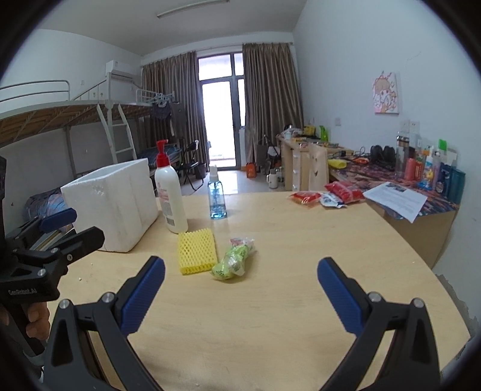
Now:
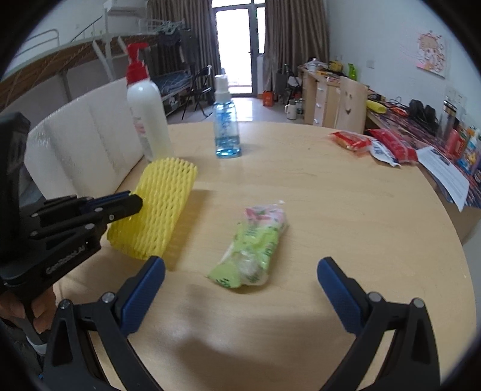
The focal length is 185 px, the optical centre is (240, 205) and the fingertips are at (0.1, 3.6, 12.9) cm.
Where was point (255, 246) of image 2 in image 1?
[235, 252]
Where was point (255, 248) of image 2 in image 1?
[235, 253]
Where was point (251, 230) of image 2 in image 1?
[233, 247]
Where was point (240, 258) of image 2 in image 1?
[228, 257]
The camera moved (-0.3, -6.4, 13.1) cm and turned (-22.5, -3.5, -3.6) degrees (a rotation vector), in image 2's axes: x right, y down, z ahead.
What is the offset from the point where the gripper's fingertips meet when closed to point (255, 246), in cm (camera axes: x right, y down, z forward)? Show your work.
Same point in image 1: (235, 252)
Lens distortion: small
With the camera's turn undone = (235, 252) rotated by (22.5, 3.5, 3.6) degrees = (246, 178)
Parallax in y = 178 - 246 = -68 px
Pixels from centre = 178 - 205 = -27 px
Depth = (focal length · move down - pixels from centre · move ahead) / parallax = (185 · (-6.4) - (-27) · 13.1) / (-68) = (-1184 - (-353.7)) / (-68) = -830.3 / (-68) = 12.2 cm
Right of the camera = (x - centre x) · depth / focal length = (255 - 240) · 12.2 / 185 = 1.0 cm
Down from the camera = (y - centre y) · depth / focal length = (246 - 205) · 12.2 / 185 = 2.7 cm
From the fingertips = (right, down, depth) - fingertips = (1.0, 2.7, 12.2) - (0.1, 3.6, 12.9) = (0.9, -0.9, -0.7) cm
Would the fingertips close on that exact spot? maybe
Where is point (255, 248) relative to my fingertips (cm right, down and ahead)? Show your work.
Same point in image 1: (235, 253)
Lens distortion: small
With the camera's turn undone = (235, 253) rotated by (22.5, 3.5, 3.6) degrees = (246, 179)
Parallax in y = 179 - 248 = -69 px
Pixels from centre = 179 - 205 = -26 px
Depth = (focal length · move down - pixels from centre · move ahead) / parallax = (185 · (-6.4) - (-26) · 13.1) / (-69) = (-1184 - (-340.6)) / (-69) = -843.4 / (-69) = 12.2 cm
Right of the camera = (x - centre x) · depth / focal length = (255 - 240) · 12.2 / 185 = 1.0 cm
Down from the camera = (y - centre y) · depth / focal length = (248 - 205) · 12.2 / 185 = 2.8 cm
From the fingertips = (right, down, depth) - fingertips = (1.0, 2.8, 12.2) - (0.1, 3.6, 12.9) = (0.9, -0.8, -0.7) cm
Would the fingertips close on that exact spot? yes
